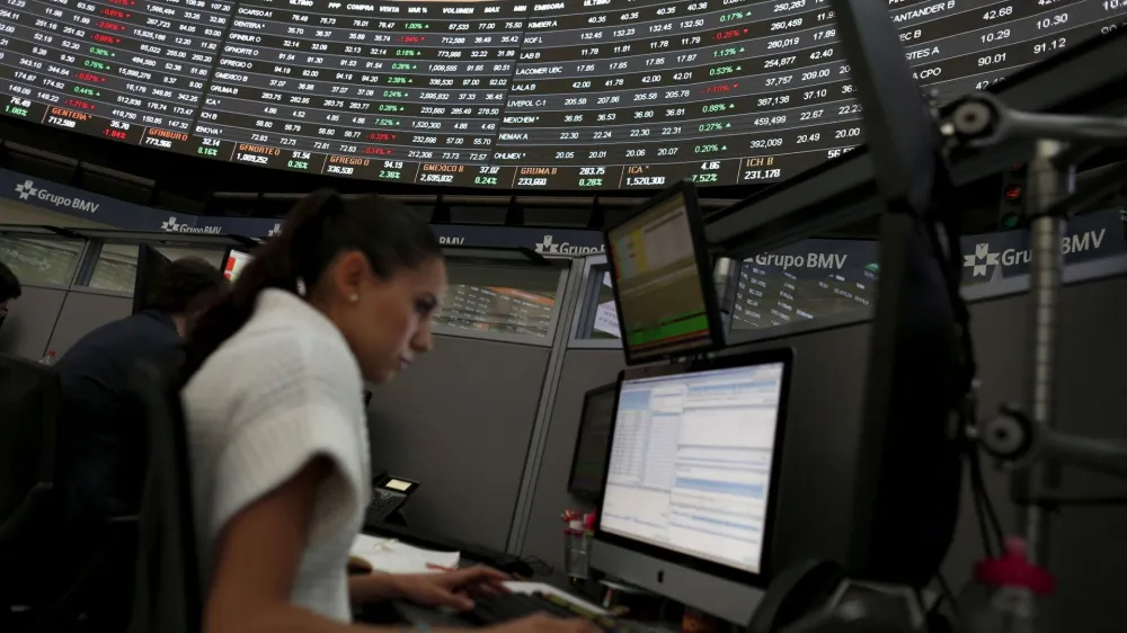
Between the white paper on desk near (401, 556) and the computer monitor near (697, 480), the distance is 3 feet.
Of the white sleeveless top near (280, 436) and the white paper on desk near (401, 556), the one sitting further away is the white paper on desk.
